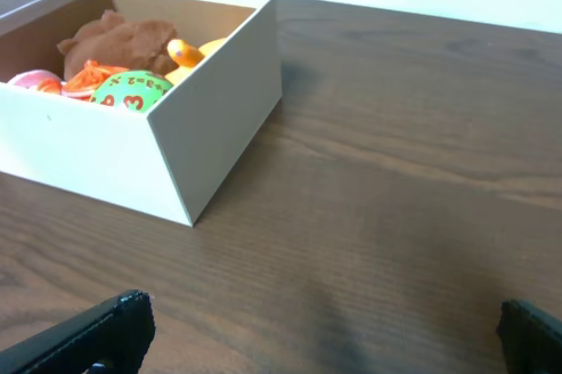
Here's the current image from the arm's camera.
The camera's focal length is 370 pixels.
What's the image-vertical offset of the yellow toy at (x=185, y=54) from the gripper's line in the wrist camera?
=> Up: 4.8 centimetres.
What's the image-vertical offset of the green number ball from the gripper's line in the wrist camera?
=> Up: 3.2 centimetres.
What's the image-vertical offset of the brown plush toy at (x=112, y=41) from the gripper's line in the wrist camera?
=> Up: 5.6 centimetres.
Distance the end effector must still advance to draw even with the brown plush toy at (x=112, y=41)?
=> 25.0 centimetres.
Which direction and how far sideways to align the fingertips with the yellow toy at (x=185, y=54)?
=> Left: 10.8 centimetres.
